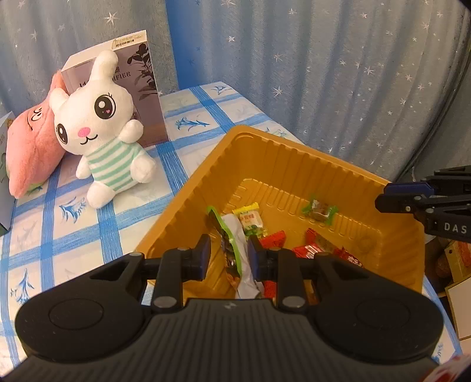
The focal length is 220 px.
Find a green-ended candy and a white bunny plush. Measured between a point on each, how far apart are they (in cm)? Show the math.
Green-ended candy: pixel (319, 207), depth ≈ 25.9 cm
White bunny plush: pixel (99, 127), depth ≈ 22.1 cm
Gap across the image ≈ 28.3 cm
Depth gap = 25.9 − 22.1 = 3.8 cm
Total distance = √(gap across the image² + depth gap²) = √(28.3² + 3.8²) = 28.6 cm
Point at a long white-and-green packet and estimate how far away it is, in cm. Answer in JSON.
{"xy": [235, 249], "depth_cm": 21.3}
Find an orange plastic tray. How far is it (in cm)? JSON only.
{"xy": [294, 164], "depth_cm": 26.5}
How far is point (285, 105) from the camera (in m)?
0.62
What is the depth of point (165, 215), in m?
0.20
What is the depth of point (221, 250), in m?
0.24
